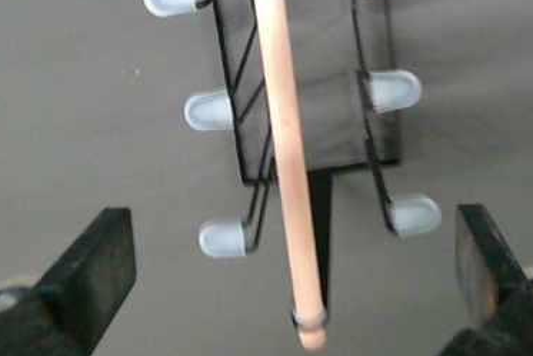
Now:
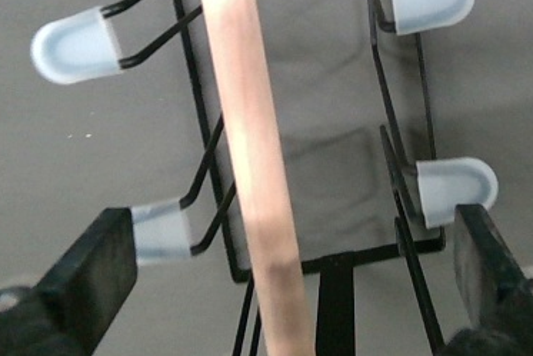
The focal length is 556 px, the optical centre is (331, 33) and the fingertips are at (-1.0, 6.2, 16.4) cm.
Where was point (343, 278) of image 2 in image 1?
[325, 182]
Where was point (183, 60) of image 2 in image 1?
[213, 18]
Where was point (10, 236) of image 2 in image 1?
[76, 150]
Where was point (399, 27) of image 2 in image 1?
out of view
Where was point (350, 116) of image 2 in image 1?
[335, 63]
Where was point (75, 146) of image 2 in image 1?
[126, 80]
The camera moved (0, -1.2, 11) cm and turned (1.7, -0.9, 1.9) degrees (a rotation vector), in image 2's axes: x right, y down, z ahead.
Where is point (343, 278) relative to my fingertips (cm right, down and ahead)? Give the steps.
In image 1: (325, 182)
Lens distortion: small
Corrected for the turn = (325, 182) rotated by (-1.7, 0.9, -1.9) degrees = (339, 200)
Disparity in y = 200 - 278 = -78 px
Pixels from centre = 200 - 33 = 167 px
Depth = (focal length * move down - pixels from centre * move ahead) / disparity = (556 * (-1.2) - 167 * 11) / (-78) = (-667.2 - 1837) / (-78) = -2504.2 / (-78) = 32.1 cm
Right of the camera = (x - centre x) * depth / focal length = (343 - 331) * 32.1 / 556 = 0.7 cm
Down from the camera = (y - centre y) * depth / focal length = (278 - 33) * 32.1 / 556 = 14.1 cm
From the fingertips = (right, down, depth) - fingertips = (0.7, 14.1, 32.1) - (-1.0, 6.2, 16.4) = (1.7, 7.9, 15.7) cm
Would closing now pinch that exact spot? no
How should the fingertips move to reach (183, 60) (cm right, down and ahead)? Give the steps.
In image 1: (213, 18)
Lens distortion: small
Corrected for the turn = (213, 18) rotated by (-1.7, 0.9, -1.9) degrees = (222, 38)
Disparity in x = 222 - 183 = 39 px
Pixels from centre = 222 - 331 = -109 px
Depth = (focal length * move right - pixels from centre * move ahead) / disparity = (556 * 0 - (-109) * 11) / 39 = (0 - (-1199)) / 39 = 1199 / 39 = 30.7 cm
Right of the camera = (x - centre x) * depth / focal length = (183 - 331) * 30.7 / 556 = -8.2 cm
Down from the camera = (y - centre y) * depth / focal length = (60 - 33) * 30.7 / 556 = 1.5 cm
From the fingertips = (right, down, depth) - fingertips = (-8.2, 1.5, 30.7) - (-1.0, 6.2, 16.4) = (-7.2, -4.7, 14.3) cm
Would closing now pinch that exact spot? no
